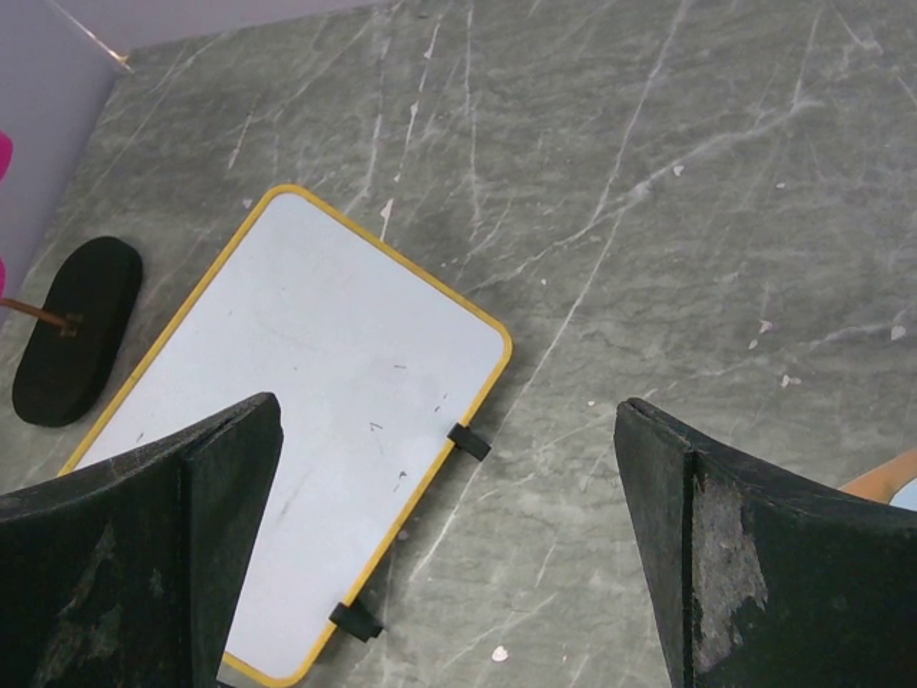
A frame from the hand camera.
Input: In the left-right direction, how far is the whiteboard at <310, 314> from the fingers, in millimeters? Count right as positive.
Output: -110
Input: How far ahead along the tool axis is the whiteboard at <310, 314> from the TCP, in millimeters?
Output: 184
